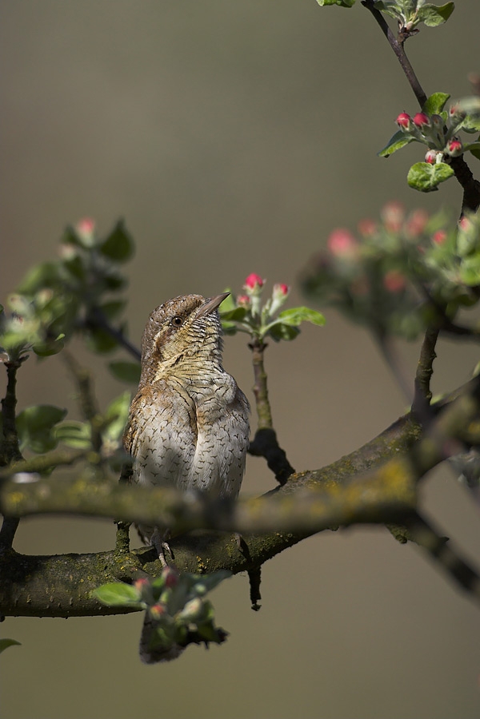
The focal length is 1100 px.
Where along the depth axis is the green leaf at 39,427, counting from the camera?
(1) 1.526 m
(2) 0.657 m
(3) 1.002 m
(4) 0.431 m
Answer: 4
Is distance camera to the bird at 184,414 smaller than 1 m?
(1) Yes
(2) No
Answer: 1
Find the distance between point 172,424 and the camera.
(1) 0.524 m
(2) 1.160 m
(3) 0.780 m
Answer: 1
